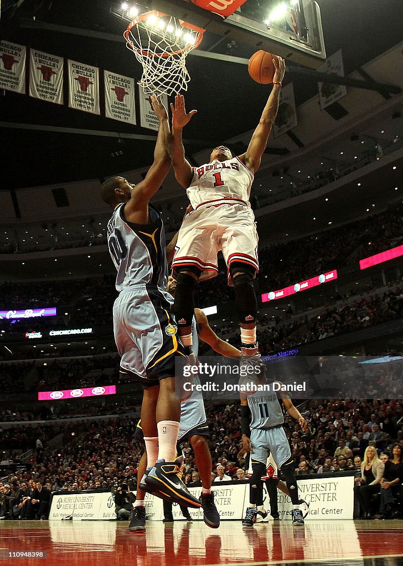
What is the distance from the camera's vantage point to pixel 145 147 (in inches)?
1329

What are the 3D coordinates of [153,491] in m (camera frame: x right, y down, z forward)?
(-0.34, 1.46, 3.84)

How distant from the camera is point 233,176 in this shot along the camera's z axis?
17.4ft

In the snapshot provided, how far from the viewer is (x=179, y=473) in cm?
403

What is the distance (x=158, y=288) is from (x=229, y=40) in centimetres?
1960

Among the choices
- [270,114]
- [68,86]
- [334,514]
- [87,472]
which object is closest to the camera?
[270,114]

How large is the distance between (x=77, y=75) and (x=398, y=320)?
1711 centimetres

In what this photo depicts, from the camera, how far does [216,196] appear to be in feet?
16.8

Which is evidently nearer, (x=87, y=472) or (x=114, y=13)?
(x=114, y=13)

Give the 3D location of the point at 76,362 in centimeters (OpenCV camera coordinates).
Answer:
(-927, 590, 4069)

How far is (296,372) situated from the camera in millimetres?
21000

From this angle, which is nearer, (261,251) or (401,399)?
(401,399)

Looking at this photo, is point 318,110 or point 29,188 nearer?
point 318,110

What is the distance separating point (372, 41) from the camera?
25.4m

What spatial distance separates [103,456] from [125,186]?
78.8 feet

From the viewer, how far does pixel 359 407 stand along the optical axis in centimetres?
1911

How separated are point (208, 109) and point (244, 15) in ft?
69.5

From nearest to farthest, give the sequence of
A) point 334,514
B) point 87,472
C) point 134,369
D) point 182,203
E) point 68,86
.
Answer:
point 134,369, point 334,514, point 68,86, point 87,472, point 182,203

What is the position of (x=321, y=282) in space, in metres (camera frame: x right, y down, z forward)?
(6.82, -0.05, 31.20)

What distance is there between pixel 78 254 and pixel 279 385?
31822mm

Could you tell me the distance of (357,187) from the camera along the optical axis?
30.8 meters

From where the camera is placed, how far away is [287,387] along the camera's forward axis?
8.91m

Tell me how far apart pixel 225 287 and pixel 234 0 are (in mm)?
28509
